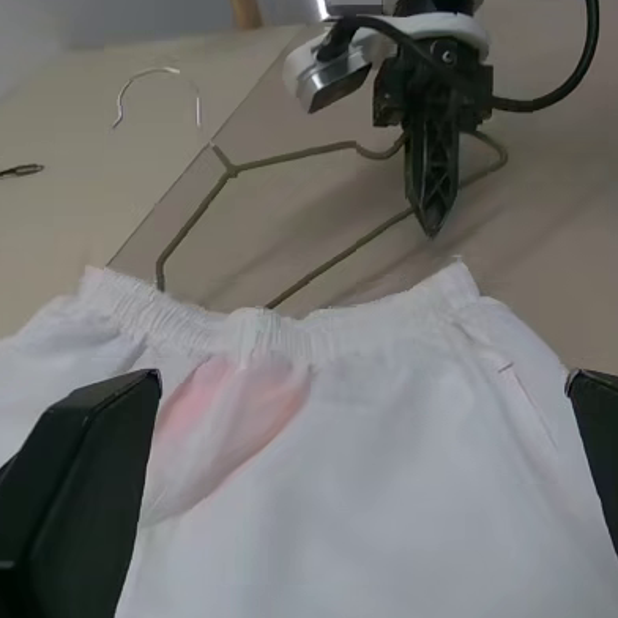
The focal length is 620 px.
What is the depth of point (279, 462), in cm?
29.9
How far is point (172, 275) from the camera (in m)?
0.445
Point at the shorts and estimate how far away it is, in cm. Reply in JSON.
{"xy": [371, 524], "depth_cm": 26.8}
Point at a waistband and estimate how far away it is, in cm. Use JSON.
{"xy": [331, 333], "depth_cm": 35.4}
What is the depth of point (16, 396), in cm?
37.1
